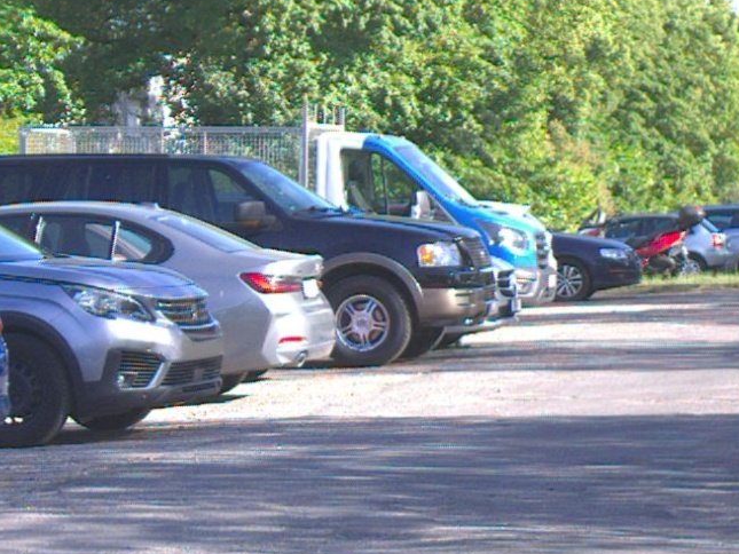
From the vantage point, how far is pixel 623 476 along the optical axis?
786 inches

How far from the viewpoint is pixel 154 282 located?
23700 mm

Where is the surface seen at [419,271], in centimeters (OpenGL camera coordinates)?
(43, 5, -3366)

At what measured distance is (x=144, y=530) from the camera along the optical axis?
56.5ft

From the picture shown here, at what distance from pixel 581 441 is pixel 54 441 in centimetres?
328

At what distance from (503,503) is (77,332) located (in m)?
5.46

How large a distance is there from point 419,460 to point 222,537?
13.2ft

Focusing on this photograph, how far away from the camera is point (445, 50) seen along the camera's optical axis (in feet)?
262

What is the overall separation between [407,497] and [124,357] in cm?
501

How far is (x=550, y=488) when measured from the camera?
19.2 metres

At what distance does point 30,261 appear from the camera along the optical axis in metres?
23.6

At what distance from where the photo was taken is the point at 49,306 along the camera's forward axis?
23468 mm

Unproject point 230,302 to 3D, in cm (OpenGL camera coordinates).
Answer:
(-85, -16, -2424)

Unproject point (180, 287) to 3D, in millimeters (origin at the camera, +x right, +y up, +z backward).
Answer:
(-1140, -65, -23716)

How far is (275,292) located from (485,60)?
2057 inches

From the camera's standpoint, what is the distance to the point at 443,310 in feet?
110

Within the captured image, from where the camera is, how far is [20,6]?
246 ft

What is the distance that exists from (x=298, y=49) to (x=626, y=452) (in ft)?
180
